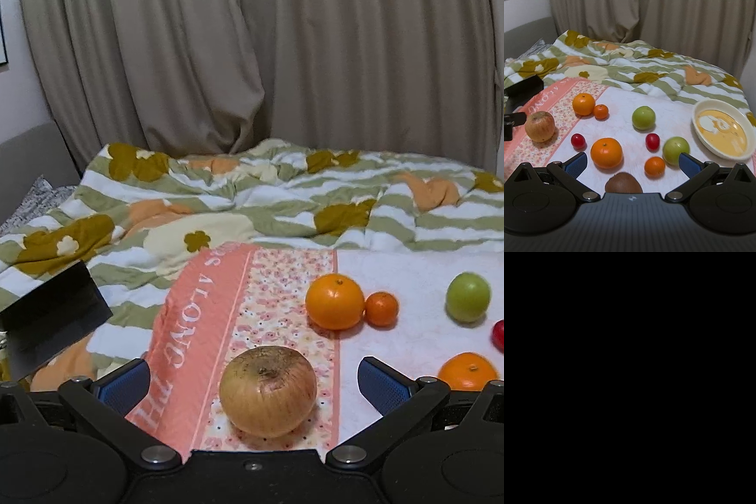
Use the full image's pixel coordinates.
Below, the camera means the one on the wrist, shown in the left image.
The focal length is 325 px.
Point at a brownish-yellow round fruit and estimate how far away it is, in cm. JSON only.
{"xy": [268, 391], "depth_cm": 20.8}
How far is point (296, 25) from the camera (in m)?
1.01
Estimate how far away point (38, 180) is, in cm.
115.7
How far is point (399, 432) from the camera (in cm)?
6.9
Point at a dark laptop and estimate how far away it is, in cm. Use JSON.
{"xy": [46, 317], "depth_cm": 68.6}
